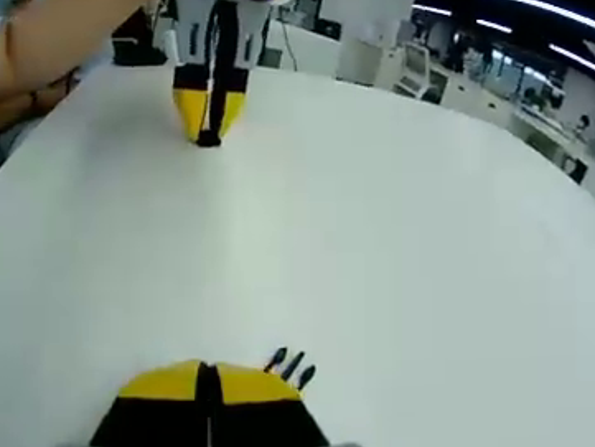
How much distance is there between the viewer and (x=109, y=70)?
458mm

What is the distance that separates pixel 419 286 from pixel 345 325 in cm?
6.9

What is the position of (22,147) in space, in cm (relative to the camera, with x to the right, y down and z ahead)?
(-22.5, -6.5, 22.1)

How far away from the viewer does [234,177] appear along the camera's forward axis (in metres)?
0.261

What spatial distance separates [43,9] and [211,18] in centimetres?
16.9

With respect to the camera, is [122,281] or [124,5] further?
[124,5]

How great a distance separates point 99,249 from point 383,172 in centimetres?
27.2

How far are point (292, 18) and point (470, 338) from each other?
5170mm

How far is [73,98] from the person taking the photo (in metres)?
0.333

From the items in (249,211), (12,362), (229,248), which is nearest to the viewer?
(12,362)

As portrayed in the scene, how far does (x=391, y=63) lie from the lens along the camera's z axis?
3.116 meters

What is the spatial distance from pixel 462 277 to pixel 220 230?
17.2 cm

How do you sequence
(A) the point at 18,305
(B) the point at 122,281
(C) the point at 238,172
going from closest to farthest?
(A) the point at 18,305
(B) the point at 122,281
(C) the point at 238,172

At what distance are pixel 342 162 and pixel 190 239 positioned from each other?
19.3 cm

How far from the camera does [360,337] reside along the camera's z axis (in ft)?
0.545

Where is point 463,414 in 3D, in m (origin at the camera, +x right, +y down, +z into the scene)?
(0.088, 0.091, 0.140)

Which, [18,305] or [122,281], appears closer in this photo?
[18,305]

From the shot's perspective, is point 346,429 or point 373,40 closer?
point 346,429

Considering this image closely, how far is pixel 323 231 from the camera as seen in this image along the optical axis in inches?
9.15

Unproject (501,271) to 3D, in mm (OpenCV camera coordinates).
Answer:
(173, 39, 255)

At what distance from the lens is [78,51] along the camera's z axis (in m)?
0.255

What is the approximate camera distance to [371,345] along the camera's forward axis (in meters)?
0.164

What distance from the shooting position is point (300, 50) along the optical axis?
1941 mm
